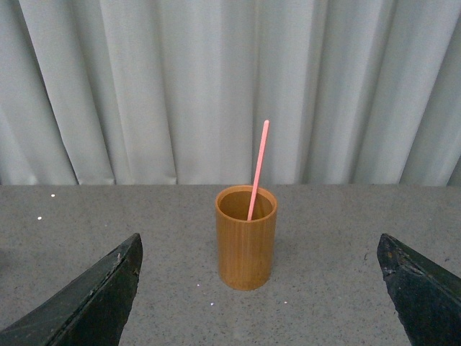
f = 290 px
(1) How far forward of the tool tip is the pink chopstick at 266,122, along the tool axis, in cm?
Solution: 30.6 centimetres
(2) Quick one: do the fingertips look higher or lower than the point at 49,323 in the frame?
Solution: higher
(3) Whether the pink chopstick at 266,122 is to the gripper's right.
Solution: yes
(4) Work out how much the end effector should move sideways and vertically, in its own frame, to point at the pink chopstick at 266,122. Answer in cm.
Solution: right 4.1 centimetres, then down 6.5 centimetres
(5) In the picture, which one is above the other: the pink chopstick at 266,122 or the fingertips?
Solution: the pink chopstick at 266,122
